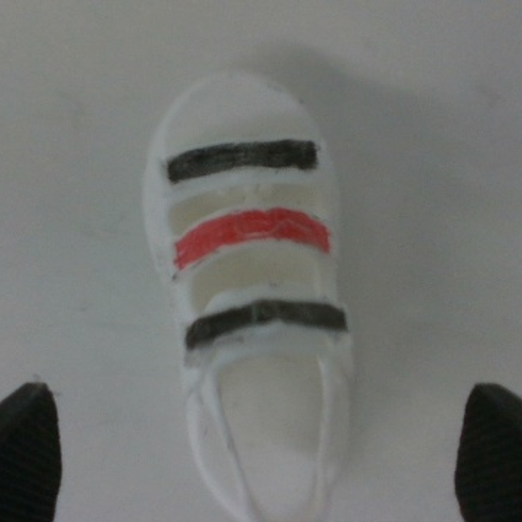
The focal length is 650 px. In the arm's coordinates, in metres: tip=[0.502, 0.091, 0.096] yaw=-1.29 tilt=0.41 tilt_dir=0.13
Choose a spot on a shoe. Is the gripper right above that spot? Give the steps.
Shoe: at (253, 306)
Spot straight below the gripper: (229, 392)
Error right in the image ≈ 0.006 m
Error up in the image ≈ 0.024 m
Image right, in the arm's axes = (cos(yaw), sin(yaw)) = (cos(-1.29), sin(-1.29)) = (0.277, -0.961)
Image up, in the arm's axes = (-sin(yaw), cos(yaw)) = (0.961, 0.277)
Move = error right · image right + error up · image up = 0.006 · (0.277, -0.961) + 0.024 · (0.961, 0.277) = (0.025, 0.001) m
New position = tip + move = (0.502, 0.091) + (0.025, 0.001) = (0.527, 0.092) m
Distance to move = √(0.025² + 0.001²) = 0.025 m
Lined up (within 0.02 m)? 0.025 ≥ 0.02, so no
